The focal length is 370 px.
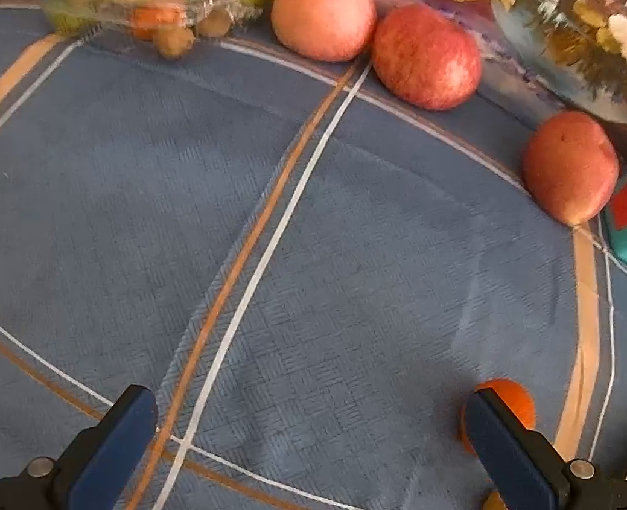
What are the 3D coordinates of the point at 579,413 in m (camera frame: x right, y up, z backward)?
(0.165, -0.094, -0.169)

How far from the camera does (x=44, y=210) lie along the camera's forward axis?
5.86 inches

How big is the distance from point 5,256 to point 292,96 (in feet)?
0.600

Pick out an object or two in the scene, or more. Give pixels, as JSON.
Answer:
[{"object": "tangerine", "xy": [513, 398]}, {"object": "clear plastic tray", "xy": [155, 2]}]

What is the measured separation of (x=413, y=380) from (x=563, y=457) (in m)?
0.120

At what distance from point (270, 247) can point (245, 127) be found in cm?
7.3

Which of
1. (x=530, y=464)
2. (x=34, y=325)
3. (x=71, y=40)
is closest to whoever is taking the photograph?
(x=530, y=464)

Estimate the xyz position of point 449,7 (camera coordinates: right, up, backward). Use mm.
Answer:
(104, 192, -225)

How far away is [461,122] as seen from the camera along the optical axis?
243 millimetres

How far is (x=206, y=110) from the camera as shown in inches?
7.58

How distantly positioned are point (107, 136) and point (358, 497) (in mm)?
218

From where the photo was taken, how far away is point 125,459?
0.246 feet

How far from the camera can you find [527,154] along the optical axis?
0.225 m

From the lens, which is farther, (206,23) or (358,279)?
(206,23)

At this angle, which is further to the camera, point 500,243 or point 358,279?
point 500,243

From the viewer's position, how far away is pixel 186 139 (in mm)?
182

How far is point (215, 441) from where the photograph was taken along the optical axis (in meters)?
0.130

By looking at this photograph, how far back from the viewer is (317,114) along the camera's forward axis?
0.207 meters
